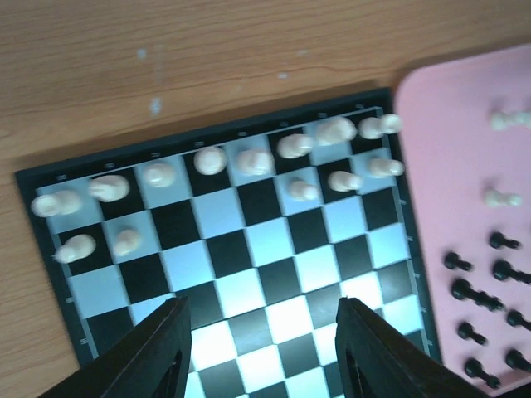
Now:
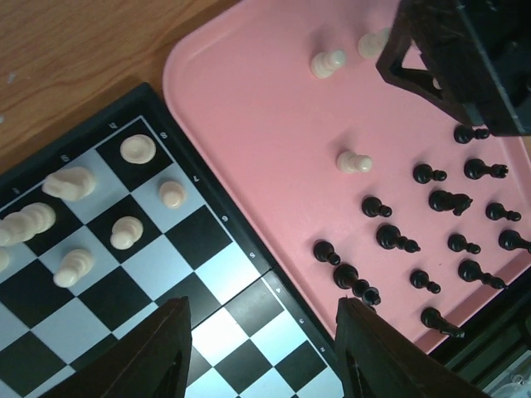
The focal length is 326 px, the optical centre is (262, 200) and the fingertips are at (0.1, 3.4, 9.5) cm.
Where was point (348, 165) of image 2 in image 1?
[494, 199]
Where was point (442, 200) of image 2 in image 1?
out of view
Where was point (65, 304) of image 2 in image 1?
[276, 219]
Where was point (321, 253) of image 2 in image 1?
[450, 262]
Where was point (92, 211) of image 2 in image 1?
[323, 158]
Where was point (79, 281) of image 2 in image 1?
[293, 205]
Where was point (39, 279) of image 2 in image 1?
[266, 192]
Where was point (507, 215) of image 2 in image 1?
out of view
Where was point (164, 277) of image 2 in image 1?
[345, 228]
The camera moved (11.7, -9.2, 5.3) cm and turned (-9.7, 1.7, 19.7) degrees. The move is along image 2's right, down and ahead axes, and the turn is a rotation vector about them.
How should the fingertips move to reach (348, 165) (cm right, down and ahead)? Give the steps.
Match in image 1: (494, 199)
Lens distortion: small
With the camera's turn undone = (494, 199) rotated by (9.7, -1.7, -19.7) degrees = (464, 66)
Shift in x = 464 - 348 = 116 px
Pixels from centre = 464 - 262 = 202 px
Depth = (focal length · move right - pixels from centre · move ahead) / shift = (326 · 11.7 - 202 · 5.3) / 116 = (3814.2 - 1070.6) / 116 = 2743.6 / 116 = 23.7 cm
Right of the camera = (x - centre x) · depth / focal length = (348 - 262) · 23.7 / 326 = 6.3 cm
Down from the camera = (y - centre y) · depth / focal length = (165 - 200) · 23.7 / 326 = -2.5 cm
From the fingertips = (right, down, depth) - fingertips = (6.3, -2.5, 23.7) - (0.1, 3.4, 9.5) = (6.2, -5.9, 14.2) cm
Would the fingertips close on that exact spot? no
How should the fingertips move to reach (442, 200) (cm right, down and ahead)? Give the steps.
Match in image 1: out of view, so can't triangulate
Depth by eye ≈ 25.4 cm
Right of the camera ≈ 14.2 cm
Down from the camera ≈ 0.0 cm
From the fingertips = (right, down, depth) - fingertips = (14.2, 0.0, 25.4) - (0.1, 3.4, 9.5) = (14.1, -3.4, 15.9) cm
Would the fingertips close on that exact spot? no
